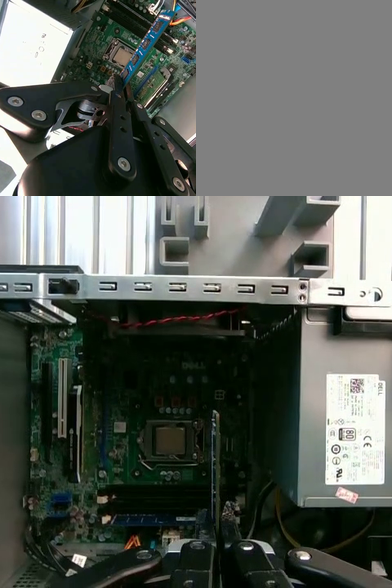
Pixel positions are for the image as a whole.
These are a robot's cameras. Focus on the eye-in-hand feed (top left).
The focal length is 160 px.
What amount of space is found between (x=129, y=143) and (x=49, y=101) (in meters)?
0.047

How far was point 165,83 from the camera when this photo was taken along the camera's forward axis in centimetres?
29.1

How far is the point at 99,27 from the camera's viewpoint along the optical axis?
0.314m

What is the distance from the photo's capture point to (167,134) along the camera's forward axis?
109mm

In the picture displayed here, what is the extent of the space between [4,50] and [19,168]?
186 mm

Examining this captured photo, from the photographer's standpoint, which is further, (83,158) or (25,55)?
(25,55)

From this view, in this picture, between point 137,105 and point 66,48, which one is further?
point 66,48

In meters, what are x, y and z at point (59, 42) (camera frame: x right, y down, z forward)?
(-0.048, -0.068, 0.201)

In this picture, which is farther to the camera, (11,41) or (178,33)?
(178,33)

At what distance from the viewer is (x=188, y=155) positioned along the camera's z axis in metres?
0.094

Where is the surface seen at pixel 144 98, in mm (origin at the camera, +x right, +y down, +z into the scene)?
(94, 0, 328)

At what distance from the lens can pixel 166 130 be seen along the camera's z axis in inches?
4.32

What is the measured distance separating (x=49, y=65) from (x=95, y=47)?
5.92 inches

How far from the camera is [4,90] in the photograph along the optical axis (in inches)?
3.17

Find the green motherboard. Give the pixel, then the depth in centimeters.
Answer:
[112,41], 32.6 centimeters

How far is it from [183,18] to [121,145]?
0.278m

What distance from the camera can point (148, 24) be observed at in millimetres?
301

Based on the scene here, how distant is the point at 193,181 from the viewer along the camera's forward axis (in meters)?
0.085
